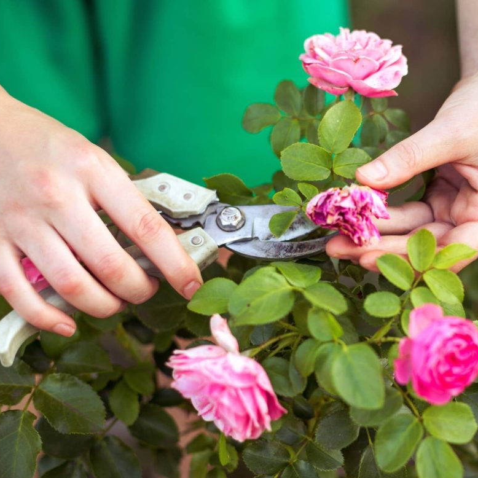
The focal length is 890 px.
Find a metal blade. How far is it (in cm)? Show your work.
Position in the image: (279, 249)
Opposite edges: (228, 249), (327, 243)
Apparent size = √((327 - 228)² + (249 - 243)²) = 99 px
Physical size ≈ 5.6 cm
Depth = focal length × physical size / apparent size = 890 × 5.6 / 99 = 50.3 cm
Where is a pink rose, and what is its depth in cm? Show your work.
Position in the image: (227, 385)
Opposite edges: (193, 347), (266, 429)
Apparent size = √((266 - 193)² + (429 - 347)²) = 110 px
Physical size ≈ 5.1 cm
Depth = focal length × physical size / apparent size = 890 × 5.1 / 110 = 41.3 cm
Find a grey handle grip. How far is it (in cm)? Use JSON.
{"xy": [24, 331], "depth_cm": 47.3}
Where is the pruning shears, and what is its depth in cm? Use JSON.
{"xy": [195, 241], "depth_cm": 50.4}
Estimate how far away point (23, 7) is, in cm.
66.8
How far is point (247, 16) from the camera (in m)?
0.696
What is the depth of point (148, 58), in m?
0.713
